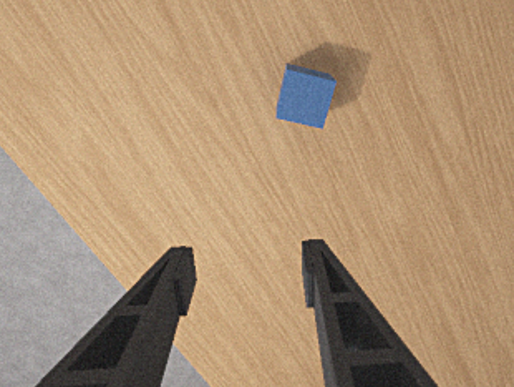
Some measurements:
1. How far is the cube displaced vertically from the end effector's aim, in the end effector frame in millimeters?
8mm up.
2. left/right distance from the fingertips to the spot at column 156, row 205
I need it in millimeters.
136mm to the left.
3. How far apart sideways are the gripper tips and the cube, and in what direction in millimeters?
41mm to the right.
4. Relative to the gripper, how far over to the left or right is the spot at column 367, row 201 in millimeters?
125mm to the right.
